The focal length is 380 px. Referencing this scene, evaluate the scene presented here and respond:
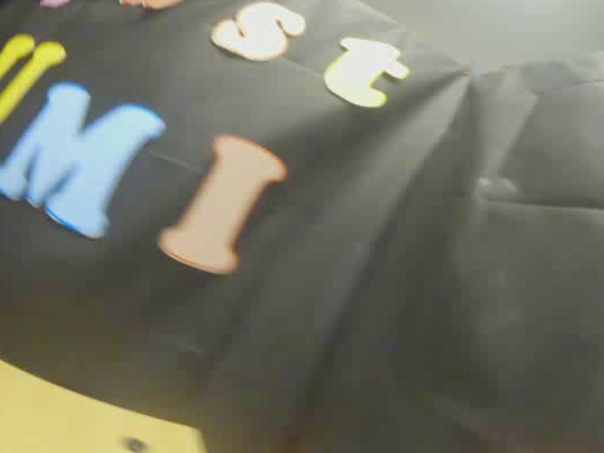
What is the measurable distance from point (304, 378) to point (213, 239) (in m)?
0.390

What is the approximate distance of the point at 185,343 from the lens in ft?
2.495

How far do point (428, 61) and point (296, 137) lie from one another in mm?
579

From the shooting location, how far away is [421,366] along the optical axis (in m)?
0.605

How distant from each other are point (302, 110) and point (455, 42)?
0.694 metres

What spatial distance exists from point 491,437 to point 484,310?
248mm

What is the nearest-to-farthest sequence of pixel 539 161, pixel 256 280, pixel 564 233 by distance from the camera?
pixel 564 233, pixel 539 161, pixel 256 280

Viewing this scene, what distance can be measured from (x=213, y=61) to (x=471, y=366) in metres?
0.972

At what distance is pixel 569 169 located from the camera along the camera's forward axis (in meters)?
0.565

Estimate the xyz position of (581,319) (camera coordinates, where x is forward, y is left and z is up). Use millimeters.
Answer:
(412, -405, -144)

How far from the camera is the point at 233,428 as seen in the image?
0.717m

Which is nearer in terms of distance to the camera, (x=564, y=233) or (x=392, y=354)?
(x=564, y=233)

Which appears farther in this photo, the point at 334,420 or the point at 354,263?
the point at 354,263

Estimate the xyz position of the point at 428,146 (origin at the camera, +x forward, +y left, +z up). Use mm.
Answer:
(963, -330, 259)

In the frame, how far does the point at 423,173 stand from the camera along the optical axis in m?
0.912

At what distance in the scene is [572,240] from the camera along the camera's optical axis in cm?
49.1

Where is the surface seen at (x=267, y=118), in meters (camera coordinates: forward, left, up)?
(0.868, 0.098, 0.296)

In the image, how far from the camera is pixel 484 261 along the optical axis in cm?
61.4

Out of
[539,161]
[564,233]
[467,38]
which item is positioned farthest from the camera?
[467,38]

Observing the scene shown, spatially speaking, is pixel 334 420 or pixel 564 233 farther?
pixel 334 420

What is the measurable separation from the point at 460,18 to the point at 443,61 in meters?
0.238

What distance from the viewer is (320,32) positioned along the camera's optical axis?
0.969 metres

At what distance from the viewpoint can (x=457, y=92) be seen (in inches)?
40.96
